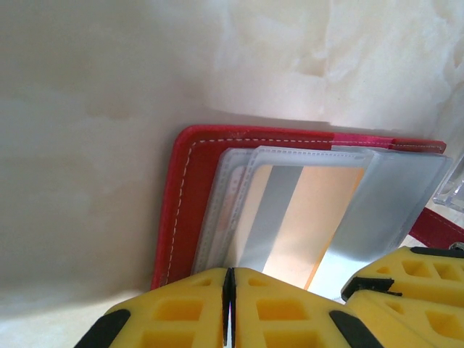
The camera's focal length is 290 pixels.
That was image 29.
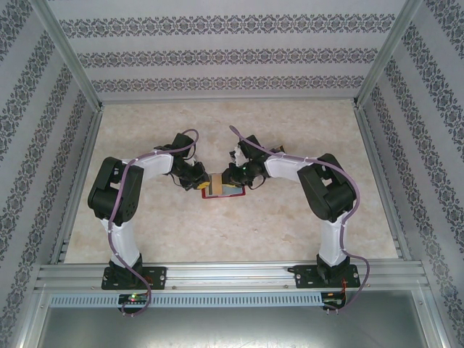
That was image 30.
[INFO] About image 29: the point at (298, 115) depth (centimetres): 8.7
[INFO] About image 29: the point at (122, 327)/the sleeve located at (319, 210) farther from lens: sleeve located at (319, 210)
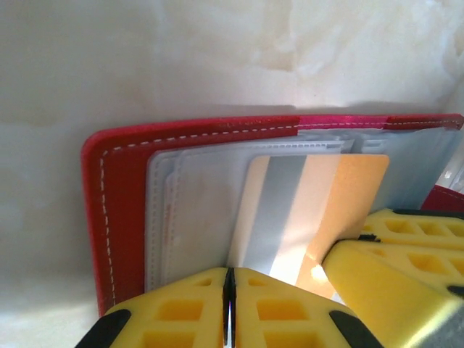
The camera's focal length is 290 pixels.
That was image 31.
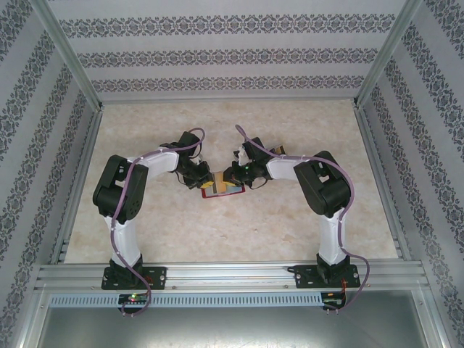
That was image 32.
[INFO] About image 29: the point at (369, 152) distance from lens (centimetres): 10.5
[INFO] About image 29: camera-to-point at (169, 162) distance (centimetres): 7.1
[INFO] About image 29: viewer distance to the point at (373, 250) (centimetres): 16.0
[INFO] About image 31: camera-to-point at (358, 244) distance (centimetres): 10.4
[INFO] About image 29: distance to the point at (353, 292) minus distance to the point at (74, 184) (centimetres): 5.9
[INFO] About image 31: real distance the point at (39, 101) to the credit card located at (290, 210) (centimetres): 7.1
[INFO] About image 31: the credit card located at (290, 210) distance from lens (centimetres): 9.0
